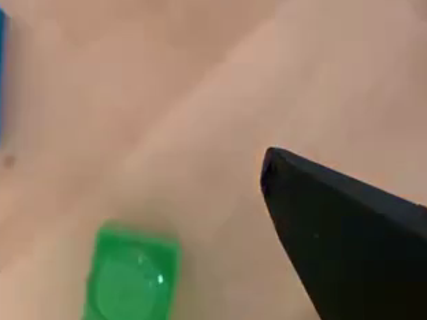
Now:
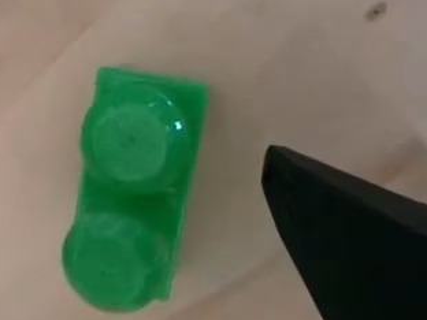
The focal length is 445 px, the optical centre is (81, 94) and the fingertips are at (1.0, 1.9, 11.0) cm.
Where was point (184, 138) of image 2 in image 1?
[163, 291]
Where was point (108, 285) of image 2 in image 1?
out of view
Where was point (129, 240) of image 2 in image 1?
out of view
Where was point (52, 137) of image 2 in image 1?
[57, 282]
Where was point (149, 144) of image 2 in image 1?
[139, 301]
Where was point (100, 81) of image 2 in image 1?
[100, 241]
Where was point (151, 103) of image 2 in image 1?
[140, 267]
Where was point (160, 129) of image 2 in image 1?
[146, 285]
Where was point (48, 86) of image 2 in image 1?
[55, 239]
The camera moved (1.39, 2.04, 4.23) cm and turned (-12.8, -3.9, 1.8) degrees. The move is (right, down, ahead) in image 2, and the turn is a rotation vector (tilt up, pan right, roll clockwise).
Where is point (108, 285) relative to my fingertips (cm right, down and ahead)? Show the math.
In image 1: out of view, so can't triangulate
Depth ≈ 11.3 cm
Right of the camera = (x − centre x) × depth ÷ focal length = (108 − 81) × 11.3 ÷ 445 = 0.7 cm
Down from the camera = (y − centre y) × depth ÷ focal length = (285 − 94) × 11.3 ÷ 445 = 4.9 cm
From the fingertips = (right, down, depth) − fingertips = (0.7, 4.9, 11.3) − (1.0, 1.9, 11.0) = (-0.3, 3.0, 0.3) cm
Between the fingers? no
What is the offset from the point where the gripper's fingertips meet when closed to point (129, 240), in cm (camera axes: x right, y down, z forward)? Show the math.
In image 1: out of view, so can't triangulate
Depth ≈ 11.1 cm
Right of the camera = (x − centre x) × depth ÷ focal length = (129 − 81) × 11.1 ÷ 445 = 1.2 cm
Down from the camera = (y − centre y) × depth ÷ focal length = (240 − 94) × 11.1 ÷ 445 = 3.6 cm
From the fingertips = (right, down, depth) − fingertips = (1.2, 3.6, 11.1) − (1.0, 1.9, 11.0) = (0.2, 1.7, 0.1) cm
Between the fingers? maybe
